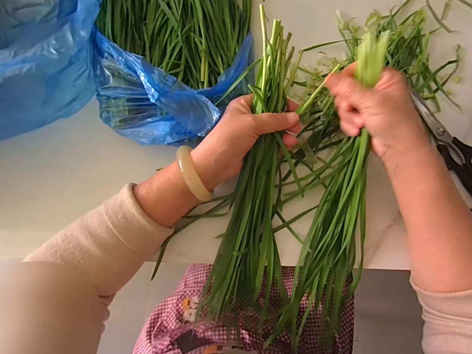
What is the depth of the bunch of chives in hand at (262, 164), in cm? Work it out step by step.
Endpoints: (279, 20), (217, 319)
Real size ~ 37.5 cm
Size in pixels = sqrt((279 - 217)**2 + (319 - 20)**2) = 305 px
Focal length ~ 240 px
Depth = focal length * real size / size in pixels = 240 * 37.5 / 305 = 29.5 cm
